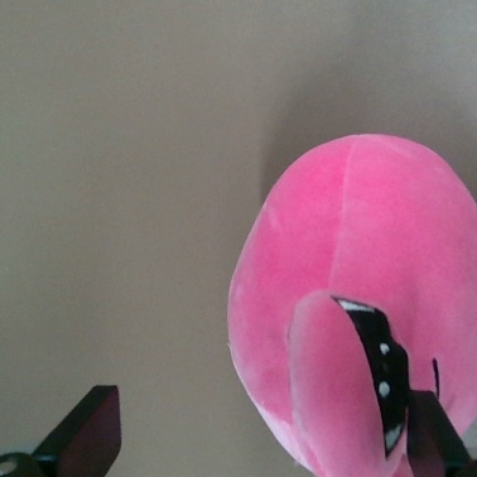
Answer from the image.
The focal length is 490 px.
the pink toy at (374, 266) lateral position vs fingertips:
Right 4.3 cm.
the pink toy ahead of fingertips along the gripper's pointing direction:
4.0 cm.
Image-frame vertical shift to point the fingers at the pink toy:
Up.
